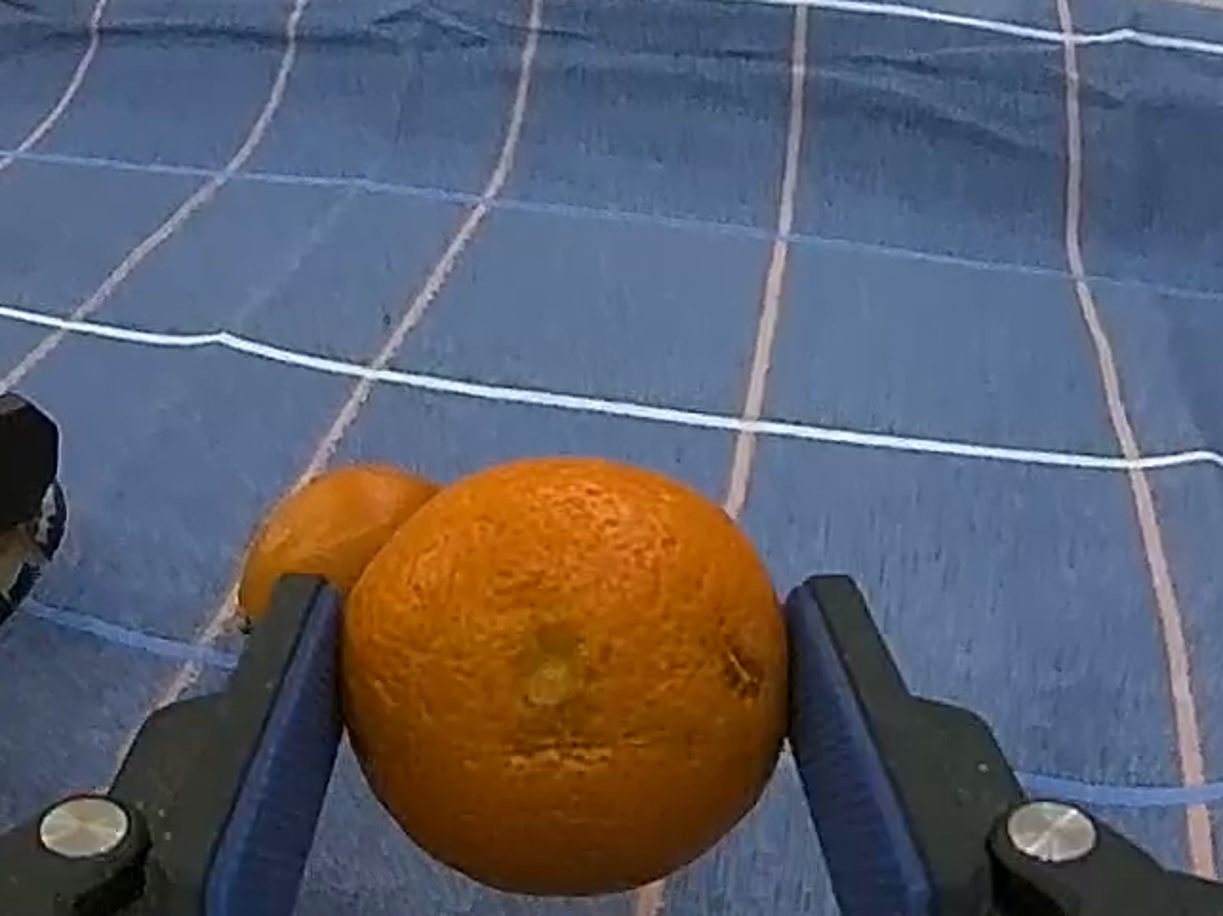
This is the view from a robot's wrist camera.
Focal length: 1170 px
Q1. width check, the orange at pixel (559,642) vs 0.73 in: is it wider
Write 1 for yes and 0 for no.
A1. 1

Q2. the depth at the orange at pixel (559,642) in inches?
A2. 4.0

